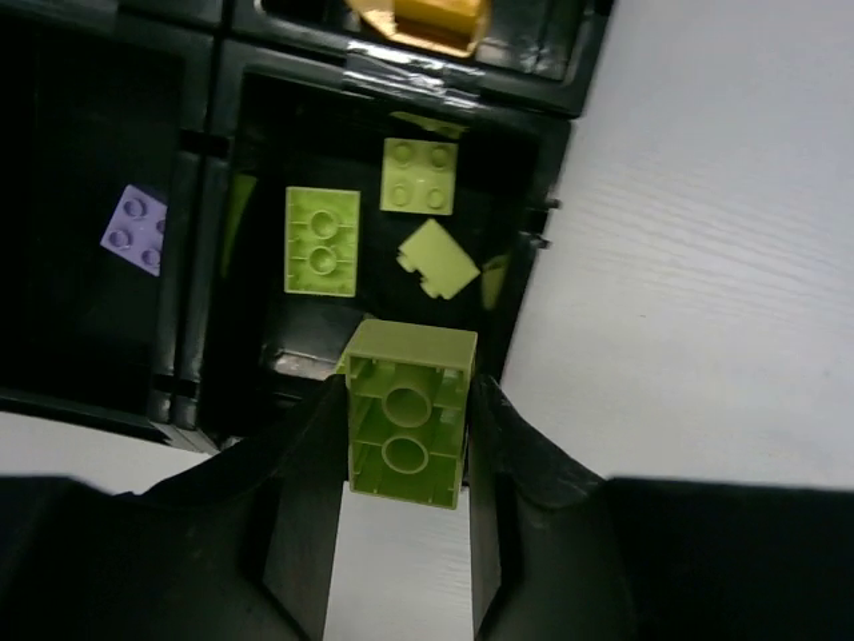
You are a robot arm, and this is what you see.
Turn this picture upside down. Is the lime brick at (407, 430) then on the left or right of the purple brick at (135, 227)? left
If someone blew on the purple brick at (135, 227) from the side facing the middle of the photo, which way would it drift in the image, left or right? left
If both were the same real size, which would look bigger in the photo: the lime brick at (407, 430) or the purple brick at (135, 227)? the lime brick
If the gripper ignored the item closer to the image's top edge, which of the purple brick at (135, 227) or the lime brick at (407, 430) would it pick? the lime brick
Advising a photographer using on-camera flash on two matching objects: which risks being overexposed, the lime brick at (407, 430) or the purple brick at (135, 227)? the lime brick
